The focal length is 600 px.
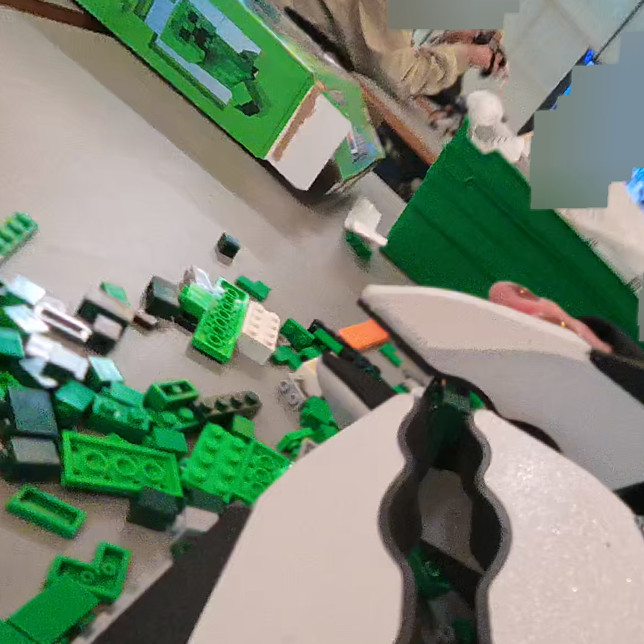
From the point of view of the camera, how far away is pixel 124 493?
6.89 inches

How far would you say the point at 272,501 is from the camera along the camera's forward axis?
3.79 inches

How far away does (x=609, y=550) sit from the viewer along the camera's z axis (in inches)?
2.98

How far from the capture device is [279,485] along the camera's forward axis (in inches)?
3.94

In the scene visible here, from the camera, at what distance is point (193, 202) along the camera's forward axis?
0.382 meters

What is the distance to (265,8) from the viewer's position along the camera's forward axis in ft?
1.898

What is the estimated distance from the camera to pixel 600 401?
13.9 centimetres
